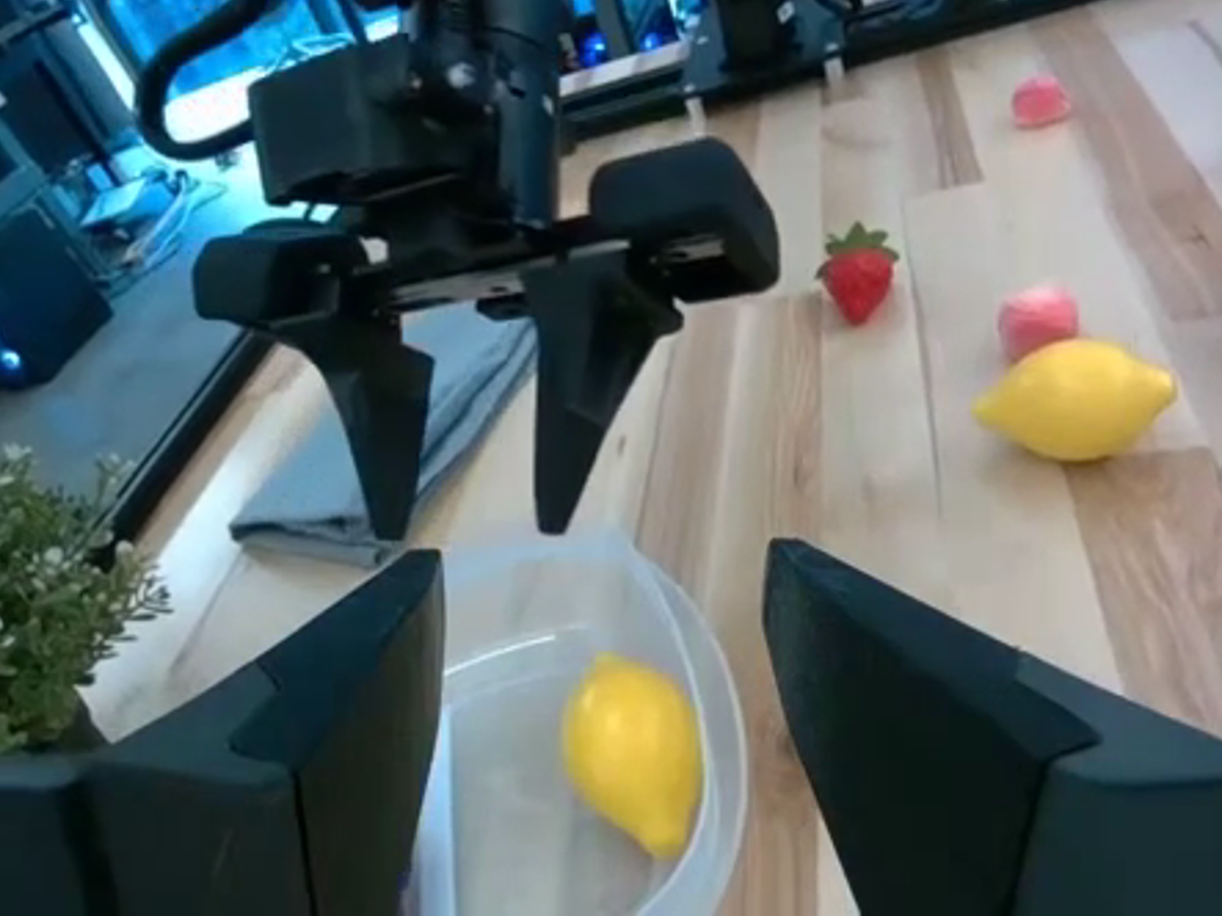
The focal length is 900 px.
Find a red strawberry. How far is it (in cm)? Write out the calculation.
Location: (853, 271)
Endpoints: (839, 237), (881, 299)
Span in the image = √((881 − 839)² + (299 − 237)²) = 75 px
Real span ≈ 3.7 cm
Depth = focal length × real span ÷ span in the image = 900 × 3.7 ÷ 75 = 44.4 cm
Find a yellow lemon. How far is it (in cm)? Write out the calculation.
Location: (1079, 395)
Endpoints: (1028, 448), (1125, 351)
Span in the image = √((1125 − 1028)² + (448 − 351)²) = 137 px
Real span ≈ 4.6 cm
Depth = focal length × real span ÷ span in the image = 900 × 4.6 ÷ 137 = 30.2 cm
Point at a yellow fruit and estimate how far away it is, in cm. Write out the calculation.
Location: (633, 754)
Endpoints: (600, 812), (679, 693)
Span in the image = √((679 − 600)² + (812 − 693)²) = 143 px
Real span ≈ 4.3 cm
Depth = focal length × real span ÷ span in the image = 900 × 4.3 ÷ 143 = 27.1 cm
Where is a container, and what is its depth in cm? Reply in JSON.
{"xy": [558, 600], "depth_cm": 37.8}
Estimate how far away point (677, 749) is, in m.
0.26
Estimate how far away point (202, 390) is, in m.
0.63
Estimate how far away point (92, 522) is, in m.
0.32
